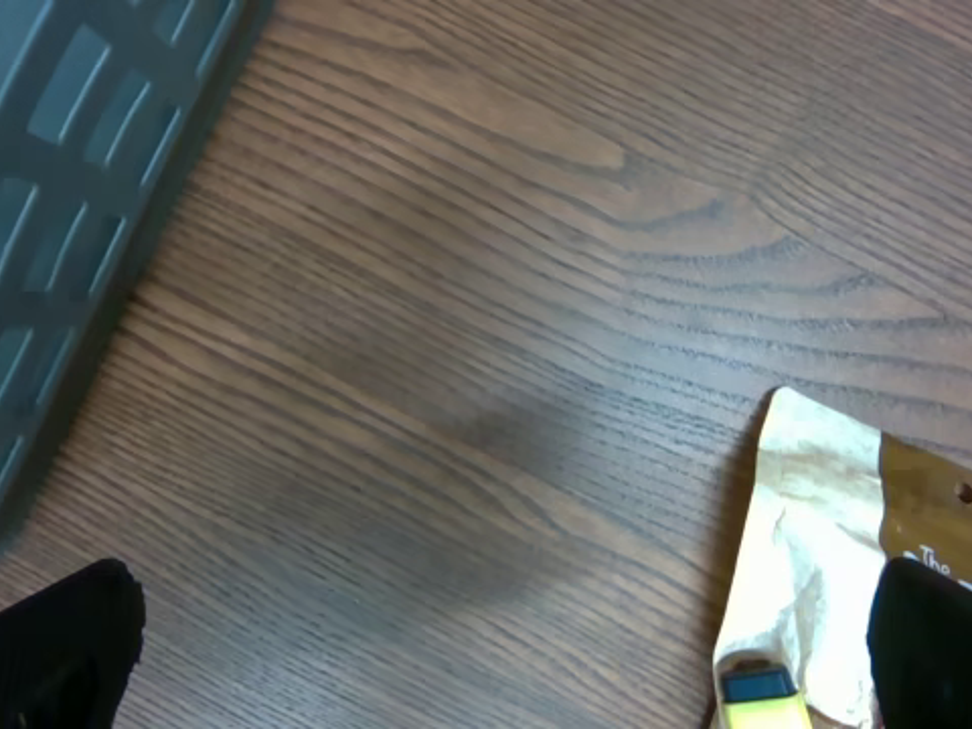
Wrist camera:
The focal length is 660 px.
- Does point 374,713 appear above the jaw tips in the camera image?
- No.
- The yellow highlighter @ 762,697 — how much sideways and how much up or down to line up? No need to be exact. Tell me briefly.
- Go 9 cm right and 12 cm down.
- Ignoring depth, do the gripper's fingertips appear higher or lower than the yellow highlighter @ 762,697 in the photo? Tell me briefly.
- The gripper's fingertips are higher in the photo.
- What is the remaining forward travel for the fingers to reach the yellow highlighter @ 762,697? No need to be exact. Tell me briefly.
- 7 cm in the pointing direction.
